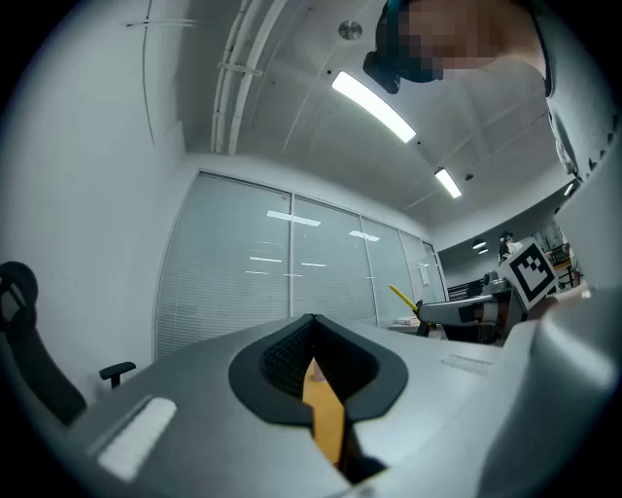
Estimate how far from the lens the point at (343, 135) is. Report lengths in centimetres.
200.0

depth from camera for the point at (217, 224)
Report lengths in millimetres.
1133

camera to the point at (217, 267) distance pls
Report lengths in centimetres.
102.8

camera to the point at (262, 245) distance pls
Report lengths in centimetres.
127.0

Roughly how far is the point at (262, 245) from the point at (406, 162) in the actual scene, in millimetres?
3045

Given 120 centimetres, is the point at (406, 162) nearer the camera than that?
no

